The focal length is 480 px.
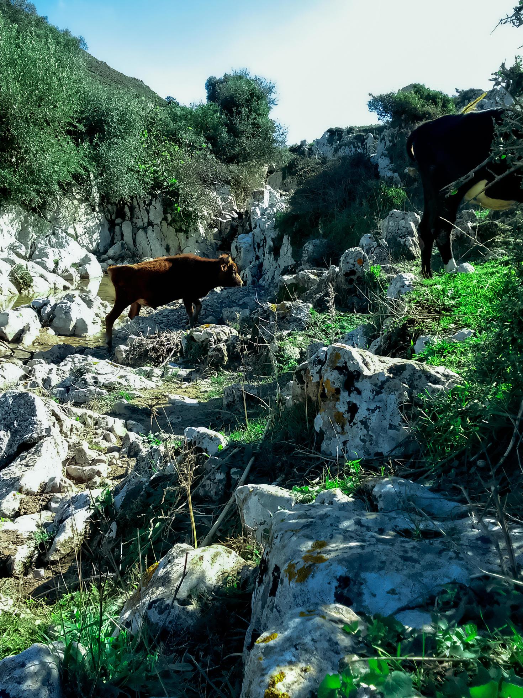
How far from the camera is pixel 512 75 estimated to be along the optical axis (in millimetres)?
2094

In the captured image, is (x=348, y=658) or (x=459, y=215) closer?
(x=348, y=658)

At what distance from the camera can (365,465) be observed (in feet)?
9.58

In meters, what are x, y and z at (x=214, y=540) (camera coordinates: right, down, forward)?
(-0.27, 1.08, 2.73)

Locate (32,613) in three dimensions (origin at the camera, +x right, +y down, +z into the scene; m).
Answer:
(-1.32, 1.52, 2.78)

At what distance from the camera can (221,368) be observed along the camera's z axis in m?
7.97

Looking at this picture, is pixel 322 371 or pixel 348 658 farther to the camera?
pixel 322 371

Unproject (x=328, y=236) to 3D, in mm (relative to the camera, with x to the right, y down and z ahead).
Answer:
(1672, -2793, 11992)

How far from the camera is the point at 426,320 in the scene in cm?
414

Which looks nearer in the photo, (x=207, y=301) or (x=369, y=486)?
(x=369, y=486)

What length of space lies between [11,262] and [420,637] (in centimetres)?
1829

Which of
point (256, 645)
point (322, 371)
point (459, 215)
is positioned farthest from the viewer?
point (459, 215)

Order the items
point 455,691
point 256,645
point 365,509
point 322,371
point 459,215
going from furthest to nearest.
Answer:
point 459,215 → point 322,371 → point 365,509 → point 256,645 → point 455,691

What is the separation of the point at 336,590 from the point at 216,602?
29.1 inches

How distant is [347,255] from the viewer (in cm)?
785

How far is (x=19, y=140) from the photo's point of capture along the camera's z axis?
1756 cm

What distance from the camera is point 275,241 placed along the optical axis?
15.0m

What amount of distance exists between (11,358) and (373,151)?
13679 millimetres

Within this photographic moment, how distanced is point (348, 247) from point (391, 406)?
8630 millimetres

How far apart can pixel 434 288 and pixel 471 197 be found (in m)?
1.81

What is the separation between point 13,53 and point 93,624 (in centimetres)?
2128

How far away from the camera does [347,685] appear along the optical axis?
0.97 m

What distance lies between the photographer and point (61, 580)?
3203 mm
